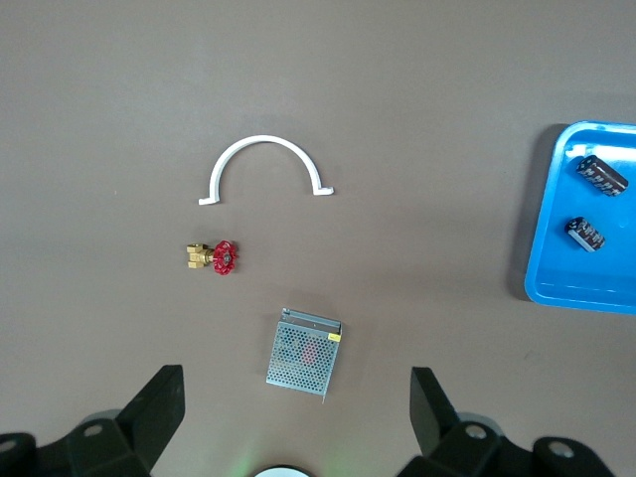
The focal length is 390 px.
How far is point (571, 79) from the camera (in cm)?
52.8
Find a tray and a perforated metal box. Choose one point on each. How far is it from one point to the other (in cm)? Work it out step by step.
Tray: pixel (570, 277), depth ≈ 58.3 cm
Perforated metal box: pixel (308, 338), depth ≈ 59.4 cm
Difference in the image plane ≈ 41.1 cm
Depth difference = 59.4 − 58.3 = 1.1 cm
Distance = √(difference in the image plane² + depth difference²) = √(41.1² + 1.1²) = 41.1 cm
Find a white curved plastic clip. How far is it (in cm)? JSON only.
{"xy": [319, 191], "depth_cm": 55.2}
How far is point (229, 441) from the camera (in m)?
0.679
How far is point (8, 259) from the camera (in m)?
0.627
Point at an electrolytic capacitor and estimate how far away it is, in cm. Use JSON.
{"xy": [592, 168], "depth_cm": 52.7}
